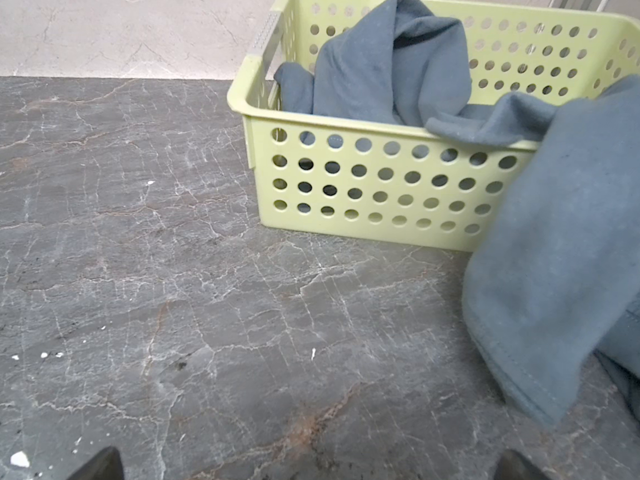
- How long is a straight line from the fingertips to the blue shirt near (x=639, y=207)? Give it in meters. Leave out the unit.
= 0.162
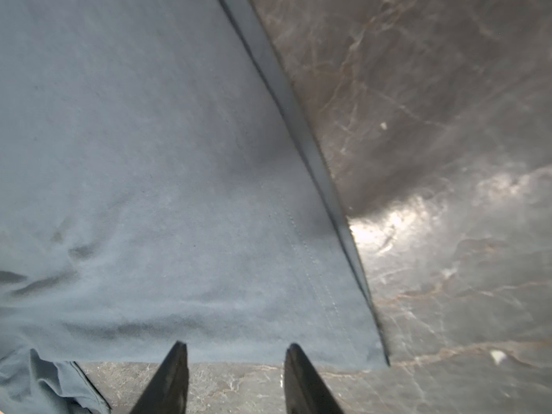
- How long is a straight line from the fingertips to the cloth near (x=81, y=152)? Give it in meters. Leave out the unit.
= 0.134
